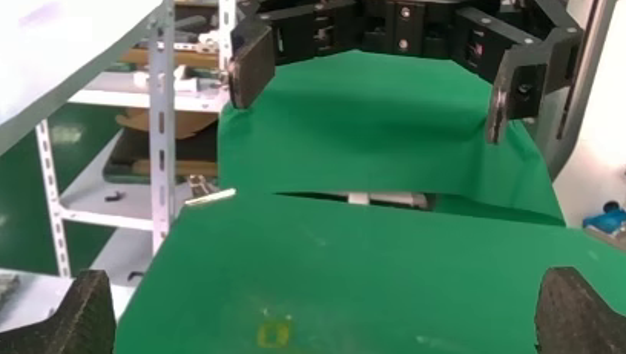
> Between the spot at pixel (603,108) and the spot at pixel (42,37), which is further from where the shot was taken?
The spot at pixel (603,108)
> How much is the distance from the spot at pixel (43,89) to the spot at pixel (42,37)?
Around 14 centimetres
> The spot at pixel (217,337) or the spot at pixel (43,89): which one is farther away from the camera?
The spot at pixel (217,337)
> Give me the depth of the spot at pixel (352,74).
Around 154 centimetres
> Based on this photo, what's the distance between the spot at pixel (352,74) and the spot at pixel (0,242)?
Around 127 centimetres
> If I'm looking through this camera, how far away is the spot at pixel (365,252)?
Around 85 centimetres
